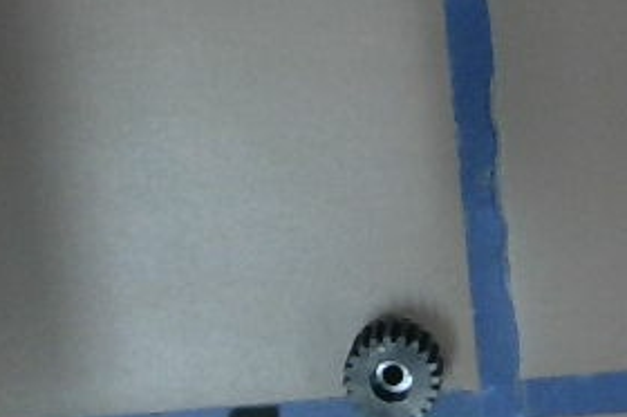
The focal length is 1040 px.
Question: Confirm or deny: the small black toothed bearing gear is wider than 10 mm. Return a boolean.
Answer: True

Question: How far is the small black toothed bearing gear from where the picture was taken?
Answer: The camera is 231 mm from the small black toothed bearing gear.

